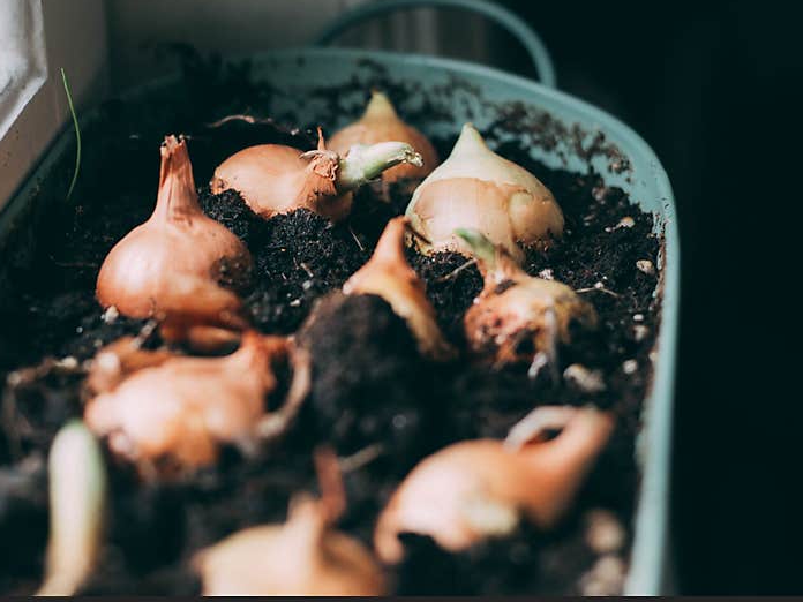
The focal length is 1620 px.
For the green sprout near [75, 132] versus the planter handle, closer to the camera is the green sprout.
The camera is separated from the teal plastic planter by 48.0 centimetres.
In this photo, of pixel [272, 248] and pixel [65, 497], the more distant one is pixel [272, 248].
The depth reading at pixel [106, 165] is 44.5 centimetres.
